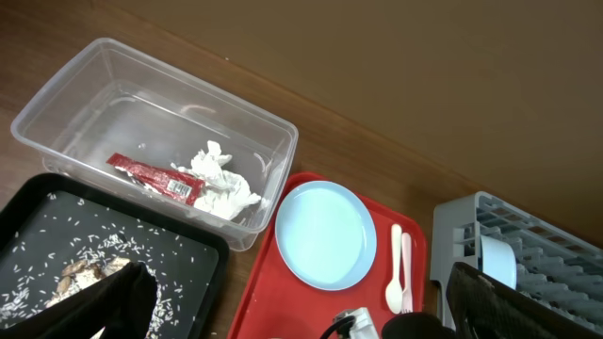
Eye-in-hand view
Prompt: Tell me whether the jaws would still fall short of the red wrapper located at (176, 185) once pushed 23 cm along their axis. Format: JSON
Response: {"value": true}

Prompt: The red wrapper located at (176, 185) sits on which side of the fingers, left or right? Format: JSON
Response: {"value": "left"}

